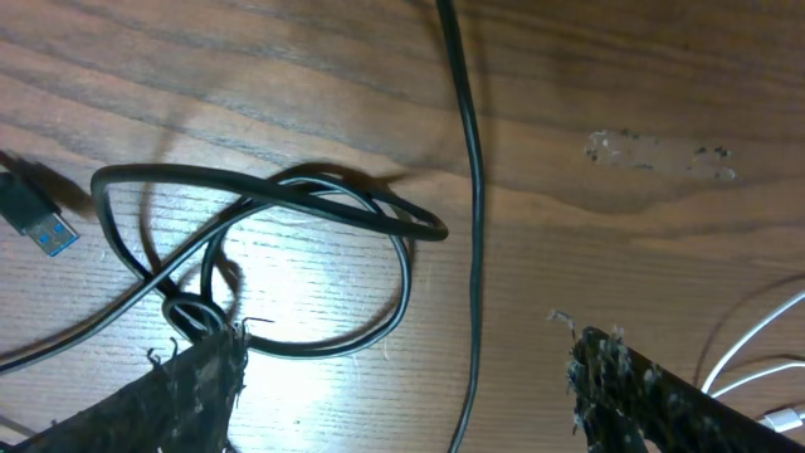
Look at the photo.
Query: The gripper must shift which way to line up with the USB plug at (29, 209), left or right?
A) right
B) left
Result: B)
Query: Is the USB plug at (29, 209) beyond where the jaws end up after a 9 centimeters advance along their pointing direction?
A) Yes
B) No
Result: B)
